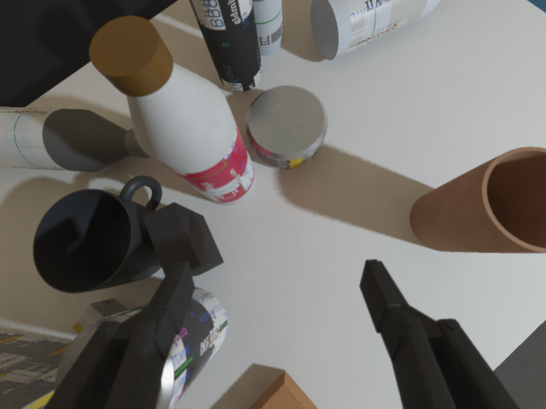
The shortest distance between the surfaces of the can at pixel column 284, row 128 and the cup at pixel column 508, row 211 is 0.111 m.
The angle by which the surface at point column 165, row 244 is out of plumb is 90°.
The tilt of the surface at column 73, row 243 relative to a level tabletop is 88°.
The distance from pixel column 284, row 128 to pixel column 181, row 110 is 0.136 m.
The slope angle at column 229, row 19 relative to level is 90°.
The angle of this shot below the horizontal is 77°.
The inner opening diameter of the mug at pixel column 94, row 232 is 0.081 m.
